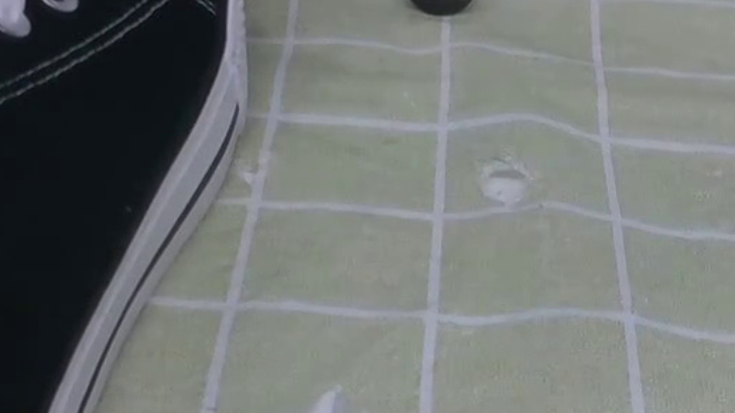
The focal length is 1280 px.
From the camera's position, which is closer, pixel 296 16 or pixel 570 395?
pixel 570 395

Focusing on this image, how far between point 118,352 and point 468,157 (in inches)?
4.66

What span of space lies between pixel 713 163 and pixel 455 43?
0.324ft

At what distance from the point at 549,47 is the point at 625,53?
0.025 meters

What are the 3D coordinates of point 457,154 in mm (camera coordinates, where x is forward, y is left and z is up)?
(372, -26, 15)

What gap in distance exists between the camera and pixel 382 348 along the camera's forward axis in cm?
30.9

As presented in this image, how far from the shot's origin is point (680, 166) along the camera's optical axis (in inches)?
14.34

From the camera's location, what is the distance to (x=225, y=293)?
32.9cm

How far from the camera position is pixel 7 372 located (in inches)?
10.21

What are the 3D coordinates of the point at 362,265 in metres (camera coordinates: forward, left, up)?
(0.335, 0.001, -0.015)

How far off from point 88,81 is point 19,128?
0.091 ft

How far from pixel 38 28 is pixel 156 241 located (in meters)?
0.056

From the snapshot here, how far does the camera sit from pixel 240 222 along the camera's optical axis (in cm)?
35.1

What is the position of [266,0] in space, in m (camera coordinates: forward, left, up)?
(0.448, 0.033, 0.068)

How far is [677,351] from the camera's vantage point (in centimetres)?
30.4

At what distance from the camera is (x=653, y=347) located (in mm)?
305

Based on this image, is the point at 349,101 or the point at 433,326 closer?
the point at 433,326

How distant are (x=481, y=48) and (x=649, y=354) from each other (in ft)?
0.482

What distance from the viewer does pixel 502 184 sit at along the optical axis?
36.0cm

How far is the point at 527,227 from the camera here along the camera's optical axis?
1.132 ft

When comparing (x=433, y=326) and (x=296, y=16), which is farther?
(x=296, y=16)
